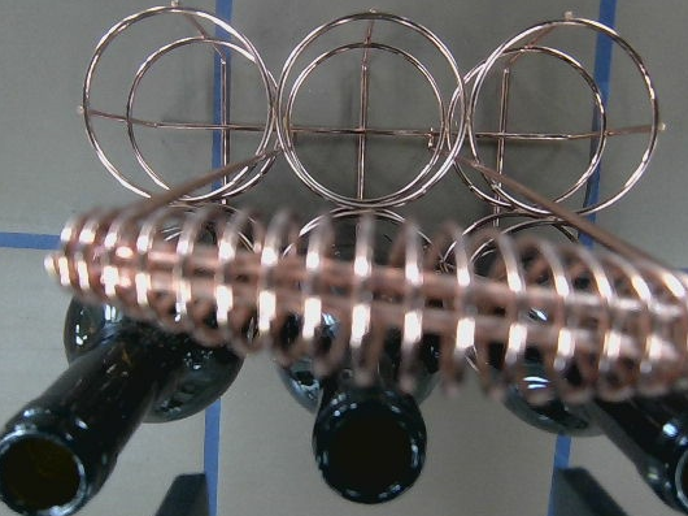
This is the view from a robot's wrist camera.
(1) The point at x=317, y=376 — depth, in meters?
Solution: 0.218 m
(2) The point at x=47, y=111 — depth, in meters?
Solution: 0.384 m
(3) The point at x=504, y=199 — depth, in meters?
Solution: 0.387 m
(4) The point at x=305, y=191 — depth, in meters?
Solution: 0.388 m
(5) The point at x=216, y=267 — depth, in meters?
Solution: 0.072 m
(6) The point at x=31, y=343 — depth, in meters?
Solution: 0.403 m
